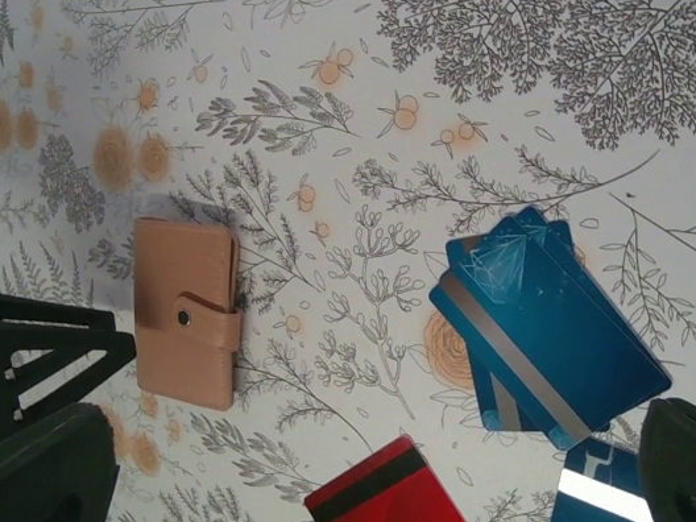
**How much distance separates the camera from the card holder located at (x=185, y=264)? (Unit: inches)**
12.6

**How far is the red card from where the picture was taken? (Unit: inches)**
11.0

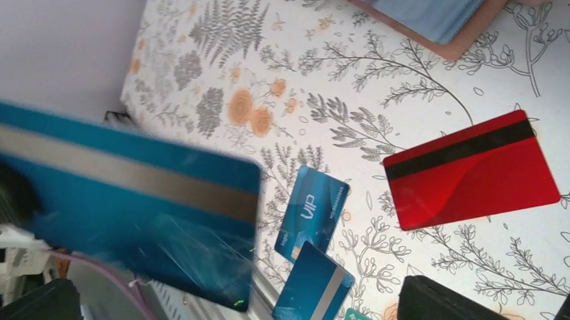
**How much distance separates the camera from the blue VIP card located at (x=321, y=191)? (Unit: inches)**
11.5

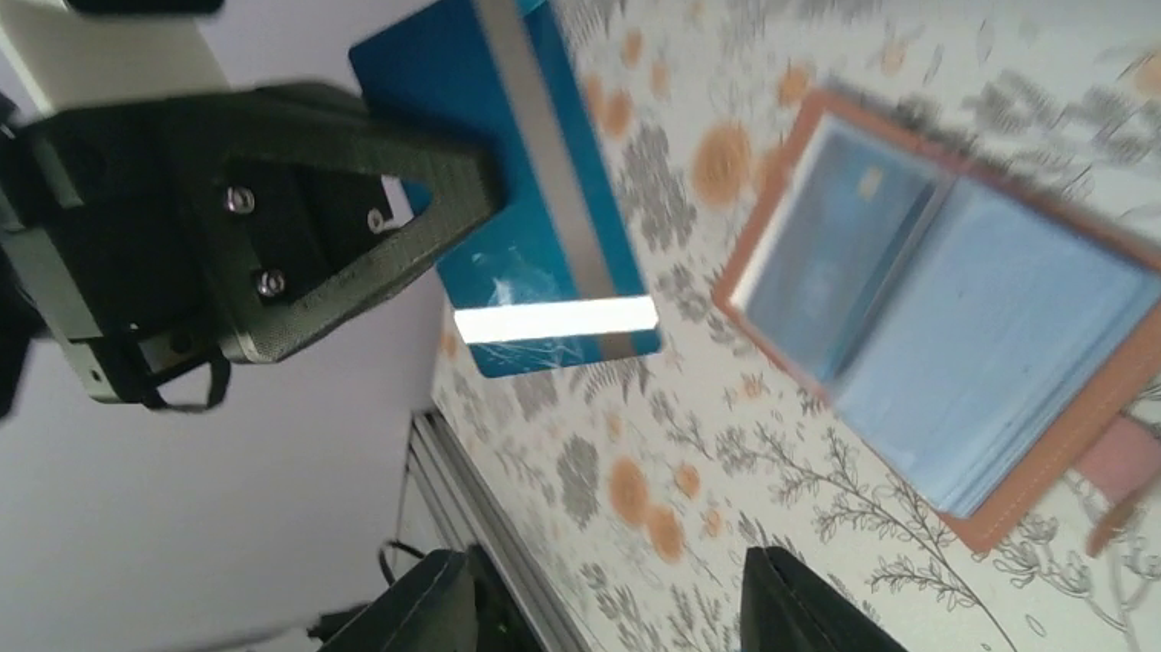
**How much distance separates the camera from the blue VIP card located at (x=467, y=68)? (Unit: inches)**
5.4

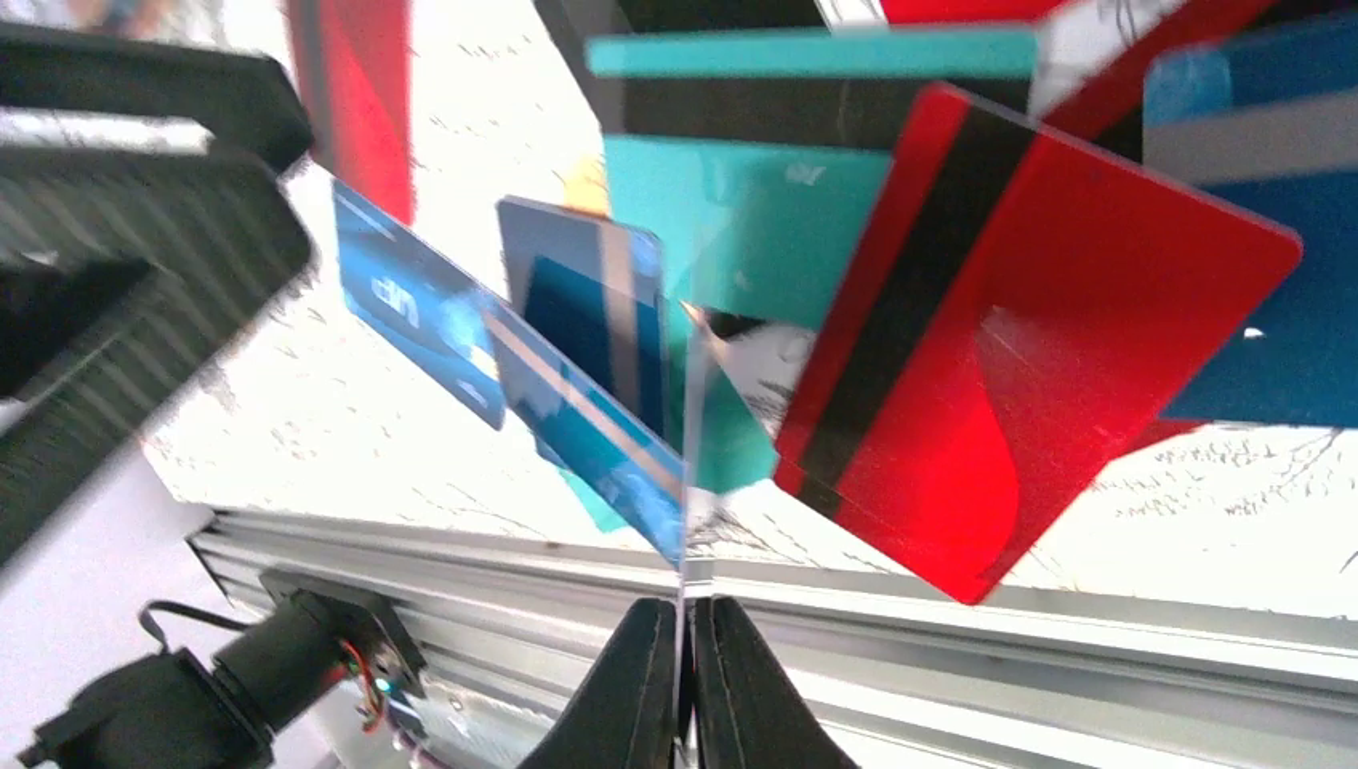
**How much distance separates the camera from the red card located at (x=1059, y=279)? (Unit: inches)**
4.2

